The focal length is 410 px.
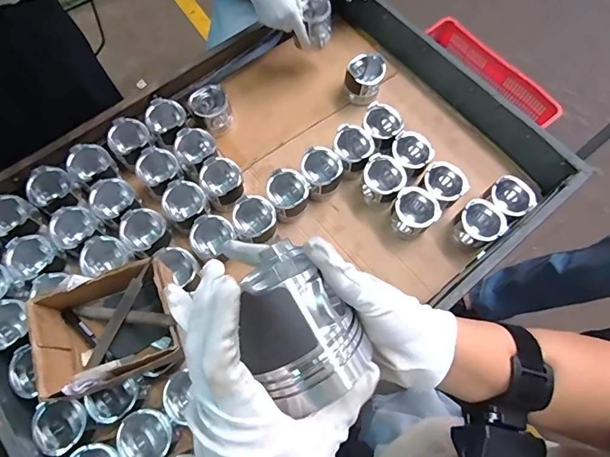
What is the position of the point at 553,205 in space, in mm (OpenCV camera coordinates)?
(480, -44, 788)

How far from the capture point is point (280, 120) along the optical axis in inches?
36.46

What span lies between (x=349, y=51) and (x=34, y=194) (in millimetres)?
771

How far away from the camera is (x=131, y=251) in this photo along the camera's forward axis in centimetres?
75.6

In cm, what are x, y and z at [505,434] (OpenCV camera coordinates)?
(14.5, 14.9, 29.4)

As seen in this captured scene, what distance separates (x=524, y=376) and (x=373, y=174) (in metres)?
0.628

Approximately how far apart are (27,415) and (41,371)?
0.517 feet

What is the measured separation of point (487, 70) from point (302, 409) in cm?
194.6

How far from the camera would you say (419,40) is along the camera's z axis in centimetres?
95.4

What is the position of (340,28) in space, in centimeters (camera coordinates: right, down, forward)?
(9.3, -52.5, 106.7)

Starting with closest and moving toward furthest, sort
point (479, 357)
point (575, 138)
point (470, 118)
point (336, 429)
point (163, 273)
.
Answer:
point (336, 429) → point (479, 357) → point (163, 273) → point (470, 118) → point (575, 138)

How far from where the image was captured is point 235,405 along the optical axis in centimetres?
20.7

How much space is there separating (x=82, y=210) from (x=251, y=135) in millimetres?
379

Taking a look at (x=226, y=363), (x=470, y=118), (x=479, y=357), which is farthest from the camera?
(x=470, y=118)

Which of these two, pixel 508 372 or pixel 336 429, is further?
pixel 508 372

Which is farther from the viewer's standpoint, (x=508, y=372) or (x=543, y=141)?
(x=543, y=141)

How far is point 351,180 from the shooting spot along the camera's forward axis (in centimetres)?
87.5

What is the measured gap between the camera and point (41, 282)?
0.695m

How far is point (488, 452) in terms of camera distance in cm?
28.6

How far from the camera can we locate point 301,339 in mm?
238

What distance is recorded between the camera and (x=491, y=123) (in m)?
0.943

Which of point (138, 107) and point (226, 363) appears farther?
point (138, 107)

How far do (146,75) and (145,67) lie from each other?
35 mm
